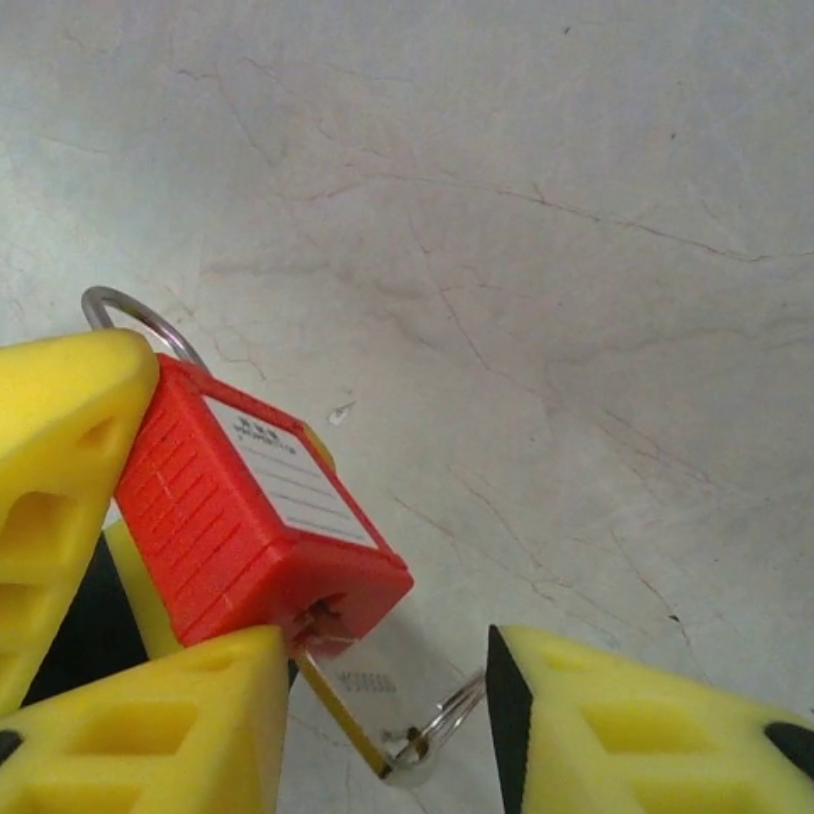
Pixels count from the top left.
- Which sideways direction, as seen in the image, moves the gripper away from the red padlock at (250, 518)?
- right
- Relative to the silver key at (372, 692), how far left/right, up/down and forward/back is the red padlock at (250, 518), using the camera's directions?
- left: 0.016 m; up: 0.027 m; back: 0.011 m
